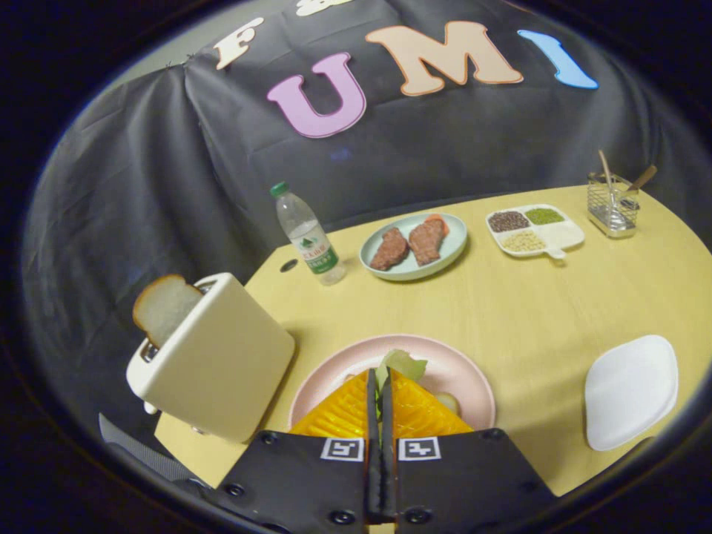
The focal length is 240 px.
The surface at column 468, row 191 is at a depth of 62.7 centimeters.
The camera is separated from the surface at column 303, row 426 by 7.8 centimeters.
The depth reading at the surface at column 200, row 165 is 67.4 centimeters.
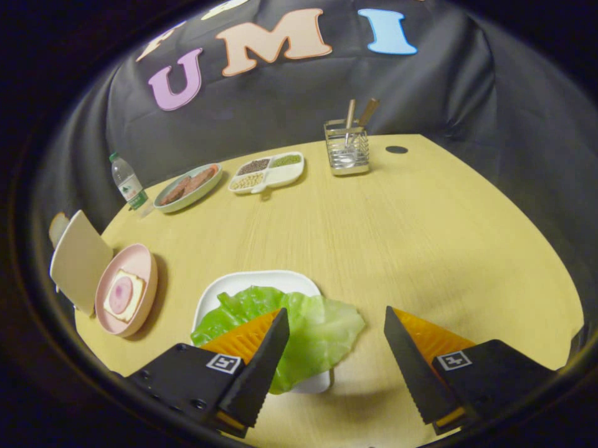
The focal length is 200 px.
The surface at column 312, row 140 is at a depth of 68.0 centimeters.
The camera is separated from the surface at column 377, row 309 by 16.6 centimeters.
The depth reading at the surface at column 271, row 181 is 40.5 centimeters.
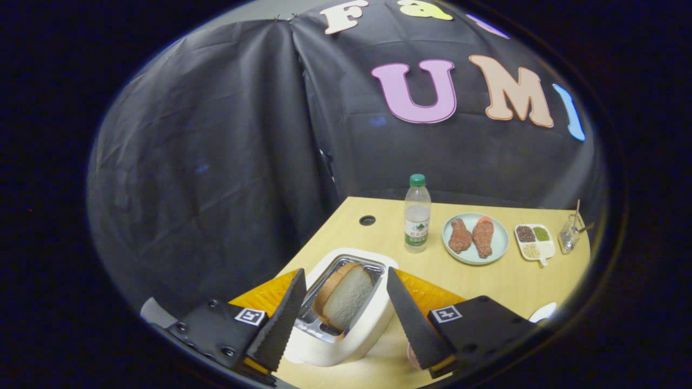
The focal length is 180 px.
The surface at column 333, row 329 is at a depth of 14.2 centimeters.
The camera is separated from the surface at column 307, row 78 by 58.2 centimeters.
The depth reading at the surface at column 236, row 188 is 50.3 centimeters.
